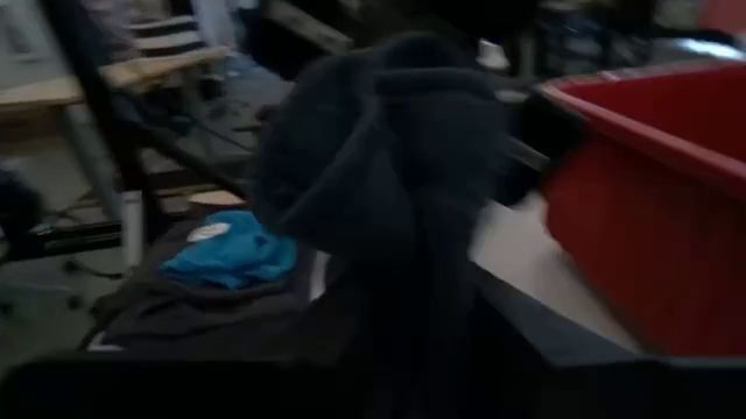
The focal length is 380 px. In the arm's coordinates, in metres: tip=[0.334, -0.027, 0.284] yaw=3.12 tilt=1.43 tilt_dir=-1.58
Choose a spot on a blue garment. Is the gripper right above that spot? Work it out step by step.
Blue garment: pixel (245, 256)
Where the gripper would land: (410, 275)
Offset right in the picture ≈ -0.202 m
Offset up in the picture ≈ 0.318 m
Picture right, in the arm's axes = (cos(yaw), sin(yaw)) = (cos(3.12), sin(3.12)) = (-1.000, 0.022)
Picture up, in the arm's axes = (-sin(yaw), cos(yaw)) = (-0.022, -1.000)
Move = offset right · picture right + offset up · picture up = -0.202 · (-1.000, 0.022) + 0.318 · (-0.022, -1.000) = (0.195, -0.322) m
Target = tip + move = (0.334, -0.027) + (0.195, -0.322) = (0.529, -0.349) m
Distance to move = √(0.195² + (-0.322)²) = 0.376 m
Lined up (within 0.02 m)? 0.376 ≥ 0.02, so no
